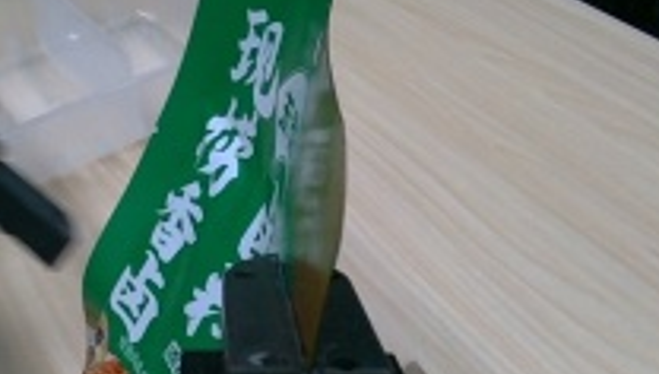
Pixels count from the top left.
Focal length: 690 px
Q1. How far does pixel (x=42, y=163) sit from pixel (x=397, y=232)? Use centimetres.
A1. Approximately 19.4 centimetres

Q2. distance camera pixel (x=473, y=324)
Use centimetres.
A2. Approximately 33.3 centimetres

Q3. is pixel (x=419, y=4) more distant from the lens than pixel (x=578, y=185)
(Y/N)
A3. Y

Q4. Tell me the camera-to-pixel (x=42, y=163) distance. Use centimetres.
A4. Approximately 35.7 centimetres

